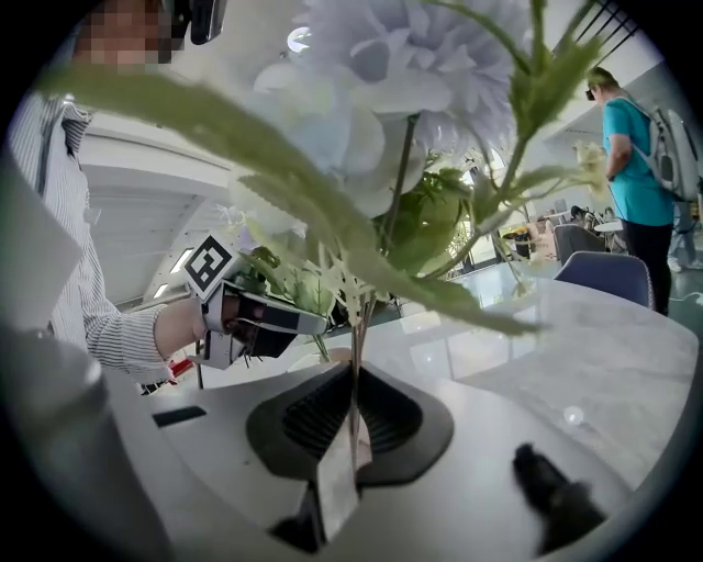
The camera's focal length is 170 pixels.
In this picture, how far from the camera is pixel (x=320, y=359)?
Somewhere near 41.8 cm.
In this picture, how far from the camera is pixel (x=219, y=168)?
Somewhere near 159.9 cm.
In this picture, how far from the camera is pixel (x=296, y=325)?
Somewhere near 18.3 cm.
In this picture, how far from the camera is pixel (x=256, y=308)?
Somewhere near 16.9 cm.
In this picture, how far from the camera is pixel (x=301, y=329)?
Somewhere near 18.7 cm.
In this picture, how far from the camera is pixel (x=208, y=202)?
Somewhere near 176.7 cm.
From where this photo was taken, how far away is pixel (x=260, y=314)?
16.8 cm, roughly.
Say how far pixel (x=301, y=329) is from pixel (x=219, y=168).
Around 272.7 cm.
